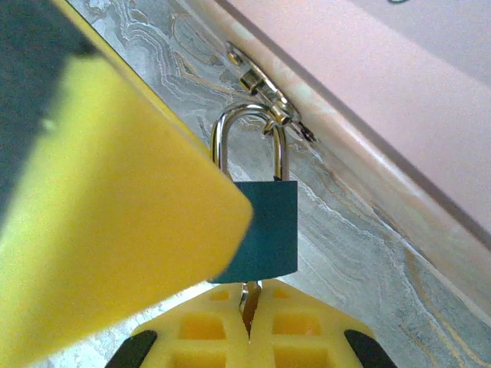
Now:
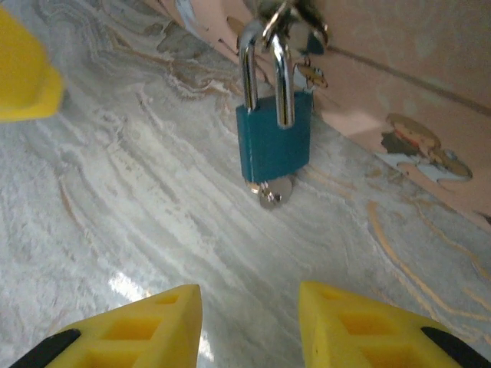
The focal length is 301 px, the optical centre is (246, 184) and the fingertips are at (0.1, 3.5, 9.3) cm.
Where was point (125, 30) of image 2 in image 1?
[192, 58]
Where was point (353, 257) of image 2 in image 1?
[386, 296]
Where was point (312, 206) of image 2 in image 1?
[352, 242]
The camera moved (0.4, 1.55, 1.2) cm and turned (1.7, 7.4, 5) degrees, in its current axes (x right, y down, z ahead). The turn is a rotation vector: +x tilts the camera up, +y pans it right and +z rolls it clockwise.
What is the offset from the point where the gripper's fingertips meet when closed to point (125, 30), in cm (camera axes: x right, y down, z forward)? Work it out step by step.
In image 1: (192, 58)
Lens distortion: small
With the camera's turn undone = (192, 58) rotated by (-1.7, -7.4, -5) degrees = (141, 71)
Parallax in y = 71 - 30 = 41 px
Pixels from centre = 71 - 184 = -113 px
Depth = (focal length * move down - pixels from centre * move ahead) / parallax = (301 * 1.55 - (-113) * 1.2) / 41 = (466.55 - (-135.6)) / 41 = 602.15 / 41 = 14.7 cm
Right of the camera = (x - centre x) * depth / focal length = (125 - 246) * 14.7 / 301 = -5.9 cm
Down from the camera = (y - centre y) * depth / focal length = (30 - 184) * 14.7 / 301 = -7.5 cm
Offset = (right, down, depth) - fingertips = (-5.9, -7.5, 14.7) - (0.1, 3.5, 9.3) = (-6.0, -11.0, 5.4) cm
Would closing now pinch that exact spot? no
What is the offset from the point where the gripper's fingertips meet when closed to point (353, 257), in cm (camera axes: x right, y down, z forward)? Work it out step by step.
In image 1: (386, 296)
Lens distortion: small
With the camera's turn undone = (386, 296) rotated by (-1.7, -7.4, -5) degrees = (351, 290)
Parallax in y = 290 - 257 = 33 px
Pixels from centre = 290 - 184 = 106 px
Depth = (focal length * move down - pixels from centre * move ahead) / parallax = (301 * 1.55 - 106 * 1.2) / 33 = (466.55 - 127.2) / 33 = 339.35 / 33 = 10.3 cm
Right of the camera = (x - centre x) * depth / focal length = (353 - 246) * 10.3 / 301 = 3.7 cm
Down from the camera = (y - centre y) * depth / focal length = (257 - 184) * 10.3 / 301 = 2.5 cm
Offset = (right, down, depth) - fingertips = (3.7, 2.5, 10.3) - (0.1, 3.5, 9.3) = (3.6, -1.0, 1.0) cm
Would closing now pinch that exact spot? maybe
